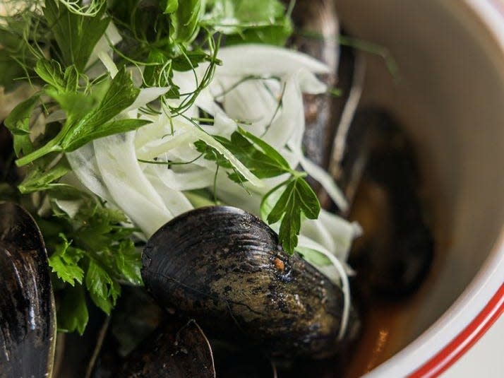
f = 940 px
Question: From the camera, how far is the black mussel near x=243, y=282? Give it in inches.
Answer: 10.5in

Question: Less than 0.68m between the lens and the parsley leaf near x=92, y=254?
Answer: yes

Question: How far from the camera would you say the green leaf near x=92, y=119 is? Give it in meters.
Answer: 0.254m

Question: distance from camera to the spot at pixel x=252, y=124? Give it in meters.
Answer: 0.301m

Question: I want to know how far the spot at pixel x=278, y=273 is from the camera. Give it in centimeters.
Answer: 27.3cm

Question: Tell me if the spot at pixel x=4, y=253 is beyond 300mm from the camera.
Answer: no

